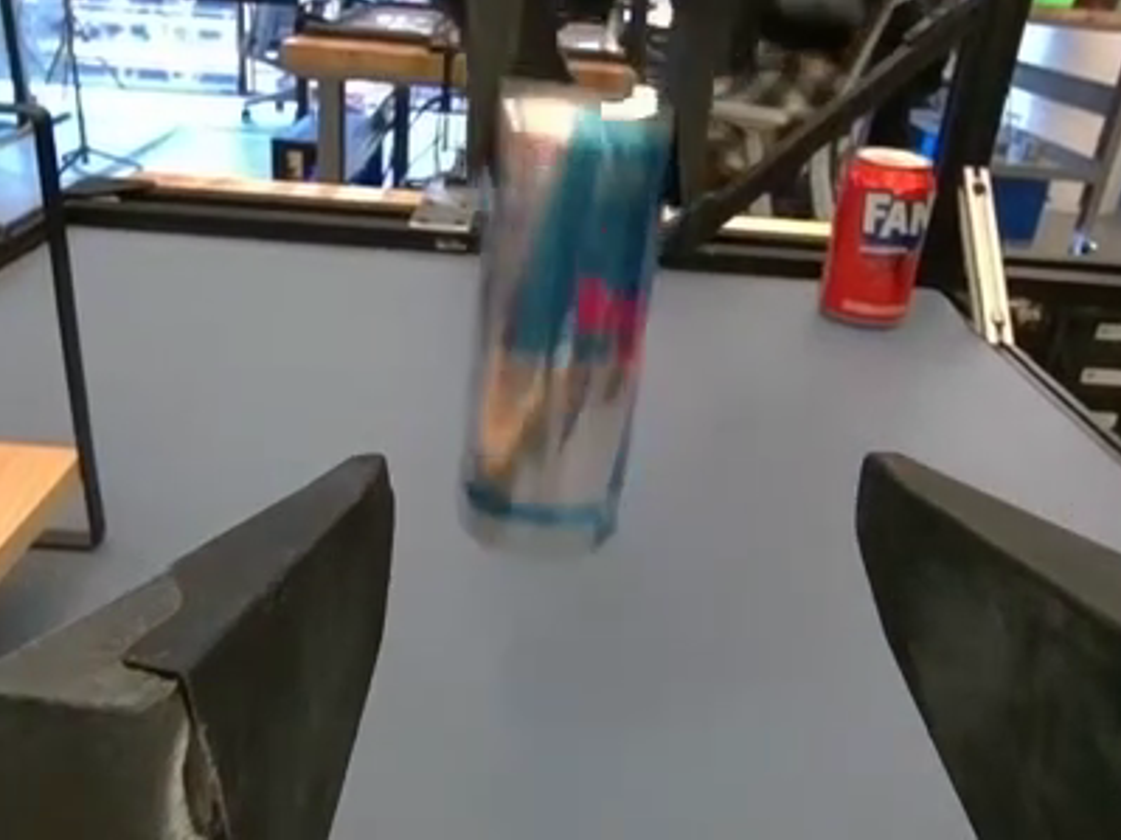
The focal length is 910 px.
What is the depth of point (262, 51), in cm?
392.0
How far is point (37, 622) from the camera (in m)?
0.342
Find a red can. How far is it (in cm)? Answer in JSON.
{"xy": [886, 189], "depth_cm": 65.3}
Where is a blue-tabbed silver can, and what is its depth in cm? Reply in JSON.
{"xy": [585, 147], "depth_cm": 25.5}
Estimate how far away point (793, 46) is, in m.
0.291
